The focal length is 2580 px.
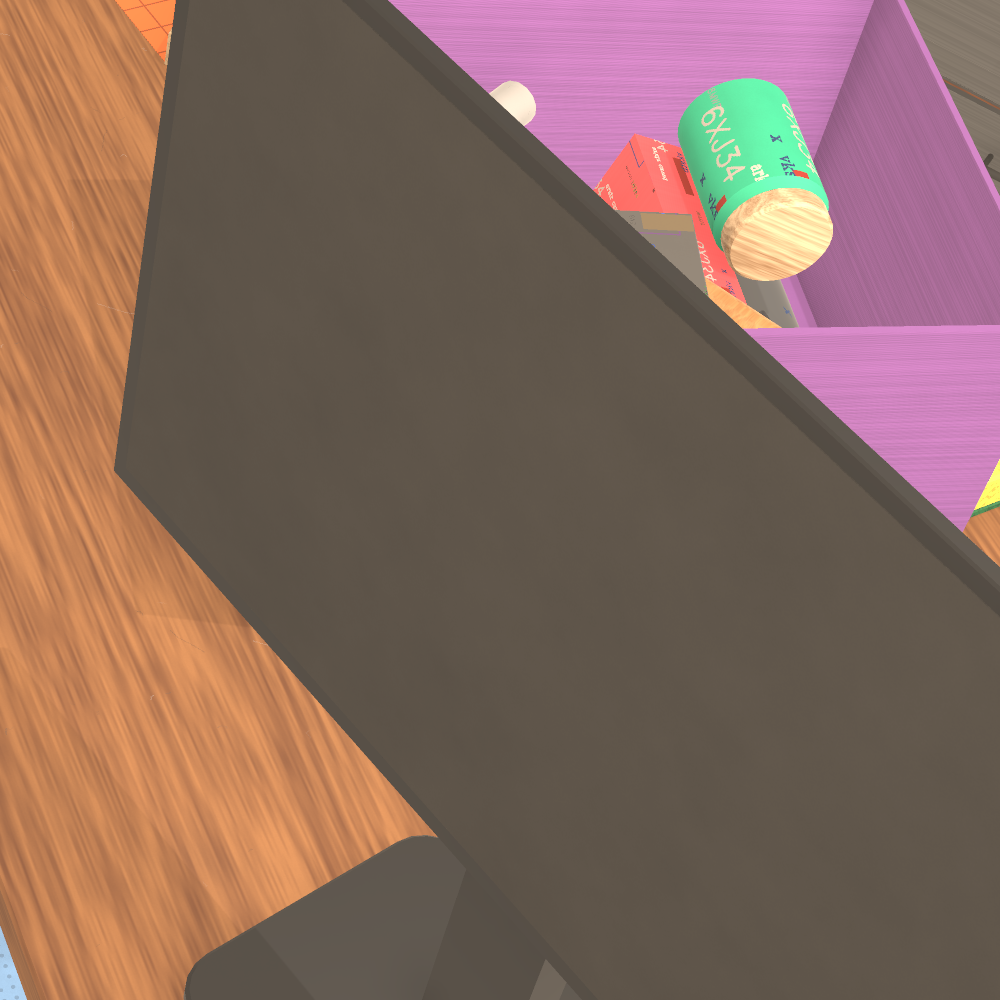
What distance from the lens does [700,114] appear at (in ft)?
4.829

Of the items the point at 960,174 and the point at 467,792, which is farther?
the point at 960,174

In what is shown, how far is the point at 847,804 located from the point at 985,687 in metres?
0.097

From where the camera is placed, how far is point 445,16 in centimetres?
147.6

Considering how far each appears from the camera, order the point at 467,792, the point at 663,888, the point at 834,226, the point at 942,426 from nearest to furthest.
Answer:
the point at 663,888
the point at 467,792
the point at 942,426
the point at 834,226

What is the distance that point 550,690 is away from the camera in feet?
3.340

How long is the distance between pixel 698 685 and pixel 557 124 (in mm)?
686

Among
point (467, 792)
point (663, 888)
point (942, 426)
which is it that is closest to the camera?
point (663, 888)

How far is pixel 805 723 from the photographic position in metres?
0.901

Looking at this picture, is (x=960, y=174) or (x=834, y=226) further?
(x=834, y=226)

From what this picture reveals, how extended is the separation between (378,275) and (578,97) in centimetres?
57.8

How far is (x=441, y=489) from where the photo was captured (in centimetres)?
102.2

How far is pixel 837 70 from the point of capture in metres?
1.574

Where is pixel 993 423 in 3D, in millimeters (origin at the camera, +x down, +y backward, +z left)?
(-41, -1387, -266)

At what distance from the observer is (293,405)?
1.084m

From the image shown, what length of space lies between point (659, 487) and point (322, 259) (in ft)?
0.628

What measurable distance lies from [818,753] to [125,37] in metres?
0.949

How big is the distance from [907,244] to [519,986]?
0.558m

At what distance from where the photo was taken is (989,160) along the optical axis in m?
3.211

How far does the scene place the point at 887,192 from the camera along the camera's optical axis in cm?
152.7

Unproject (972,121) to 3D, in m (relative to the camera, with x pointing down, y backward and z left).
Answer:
(-0.471, -3.206, -0.588)

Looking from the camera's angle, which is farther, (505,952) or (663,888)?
(505,952)

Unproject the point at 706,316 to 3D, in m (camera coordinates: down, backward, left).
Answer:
(-0.061, -0.858, -0.069)
